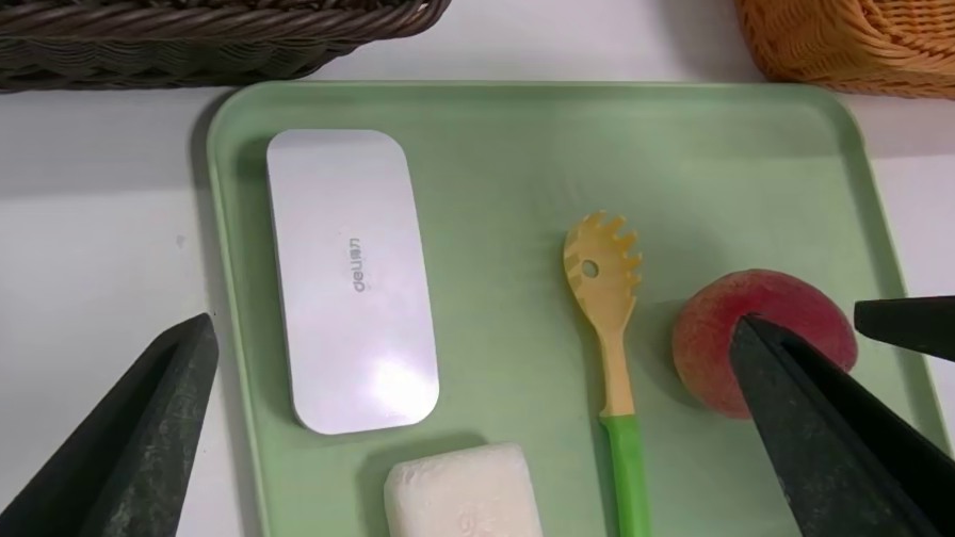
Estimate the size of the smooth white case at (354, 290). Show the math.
Physical size ~ 13.0 cm
Edges: (337, 130), (369, 430)
Size in the image = sqrt((369 - 337)**2 + (430 - 130)**2) = 302 px
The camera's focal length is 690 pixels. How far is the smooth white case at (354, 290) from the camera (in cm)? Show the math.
Depth = focal length * physical size / size in the image = 690 * 13.0 / 302 = 29.7 cm
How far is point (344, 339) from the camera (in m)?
0.28
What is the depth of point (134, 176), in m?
0.30
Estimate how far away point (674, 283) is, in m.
0.36
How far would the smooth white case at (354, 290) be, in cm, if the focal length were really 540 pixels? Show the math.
Depth = focal length * physical size / size in the image = 540 * 13.0 / 302 = 23.2 cm
